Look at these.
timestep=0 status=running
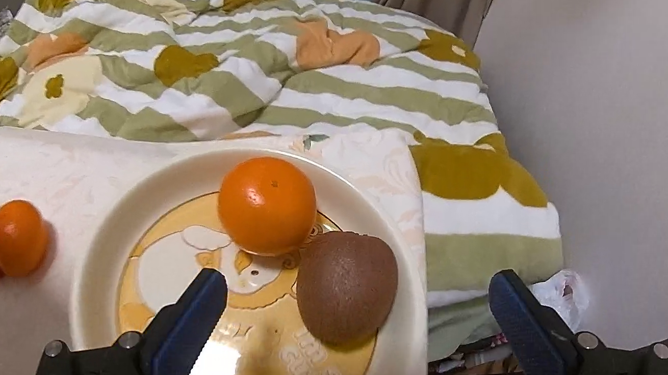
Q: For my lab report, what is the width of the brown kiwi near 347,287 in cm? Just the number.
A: 5.3
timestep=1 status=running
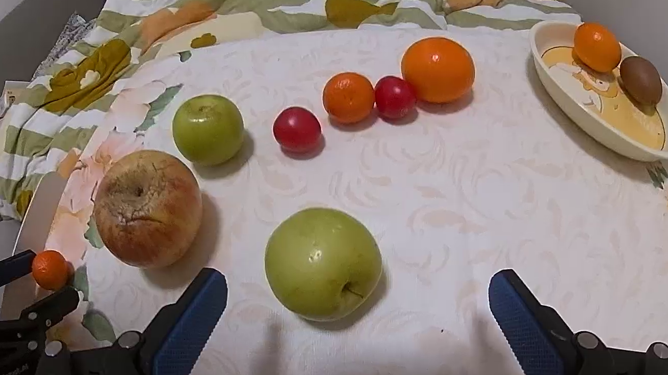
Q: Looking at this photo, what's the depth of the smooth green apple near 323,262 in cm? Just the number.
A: 12.7
